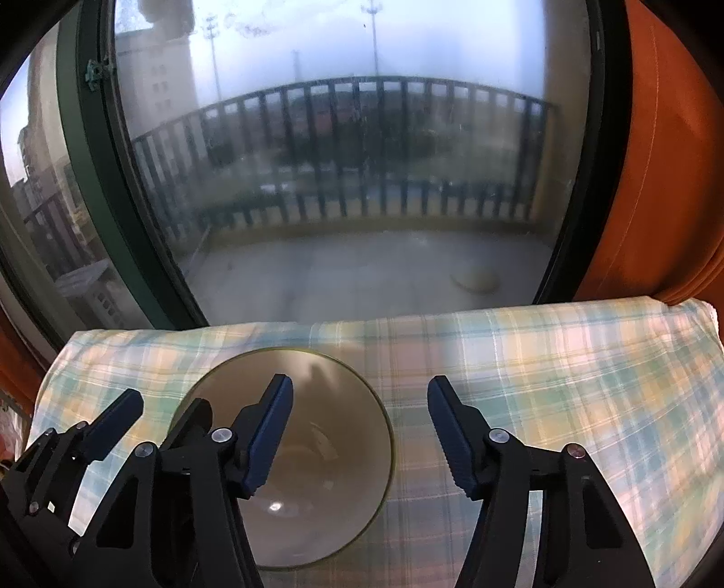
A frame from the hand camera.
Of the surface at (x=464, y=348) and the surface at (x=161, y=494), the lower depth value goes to the surface at (x=161, y=494).
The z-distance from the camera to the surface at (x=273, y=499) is 5.8 inches.
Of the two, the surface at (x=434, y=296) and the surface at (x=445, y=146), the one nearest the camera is the surface at (x=445, y=146).
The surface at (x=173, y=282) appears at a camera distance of 17.4 inches.
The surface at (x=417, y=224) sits 15.7 inches from the camera.
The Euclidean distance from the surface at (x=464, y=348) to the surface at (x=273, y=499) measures 7.5 inches.
